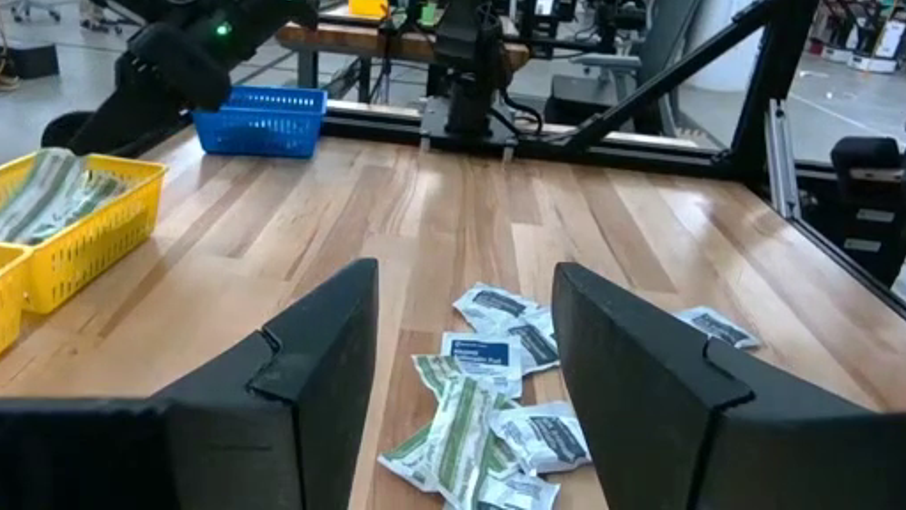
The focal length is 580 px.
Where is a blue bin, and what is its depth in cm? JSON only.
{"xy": [264, 123], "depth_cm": 66.1}
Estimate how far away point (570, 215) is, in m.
0.599
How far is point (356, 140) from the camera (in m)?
0.763
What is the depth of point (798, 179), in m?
0.730
